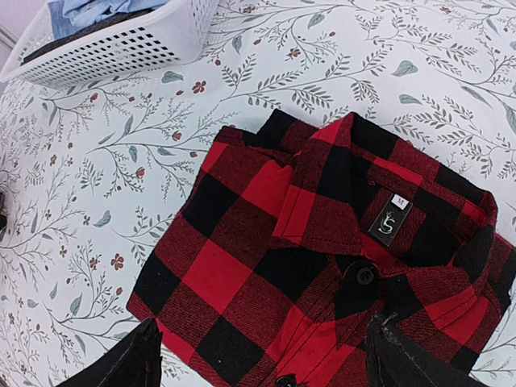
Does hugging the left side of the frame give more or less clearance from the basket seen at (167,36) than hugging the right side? Less.
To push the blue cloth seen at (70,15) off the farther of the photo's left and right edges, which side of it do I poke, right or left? Left.
